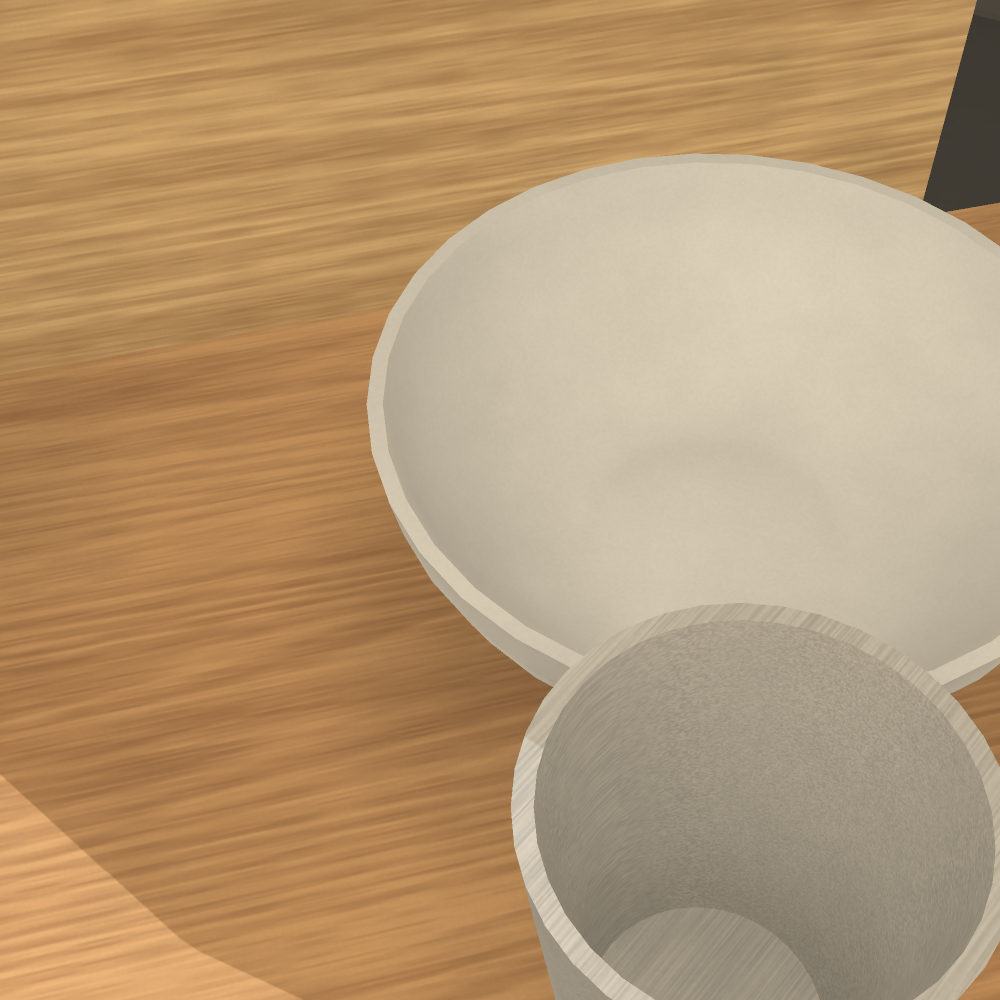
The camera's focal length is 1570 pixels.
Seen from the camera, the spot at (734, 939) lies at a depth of 0.272 m.
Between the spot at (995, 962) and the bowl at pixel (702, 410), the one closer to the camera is the spot at (995, 962).
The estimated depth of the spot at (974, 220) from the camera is 0.396 m.
